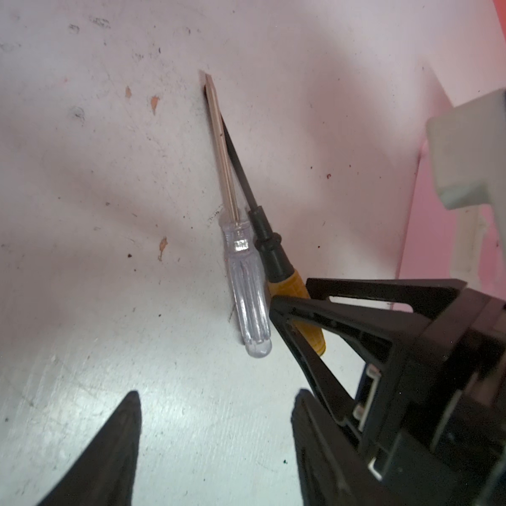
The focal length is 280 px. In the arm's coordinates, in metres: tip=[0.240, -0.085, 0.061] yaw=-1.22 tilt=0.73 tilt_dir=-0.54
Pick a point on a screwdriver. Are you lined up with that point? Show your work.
Screwdriver: pixel (245, 269)
Where the gripper would land if it went straight down: (150, 356)
Error right in the image ≈ 0.053 m
Error up in the image ≈ 0.037 m
Image right, in the arm's axes = (cos(yaw), sin(yaw)) = (cos(-1.22), sin(-1.22)) = (0.344, -0.939)
Image up, in the arm's axes = (-sin(yaw), cos(yaw)) = (0.939, 0.344)
Move = error right × image right + error up × image up = 0.053 × (0.344, -0.939) + 0.037 × (0.939, 0.344) = (0.053, -0.037) m
New position = tip + move = (0.240, -0.085) + (0.053, -0.037) = (0.293, -0.122) m
Length of the move = √(0.053² + (-0.037)²) = 0.065 m
Lined up (within 0.02 m)? 0.065 ≥ 0.02, so no
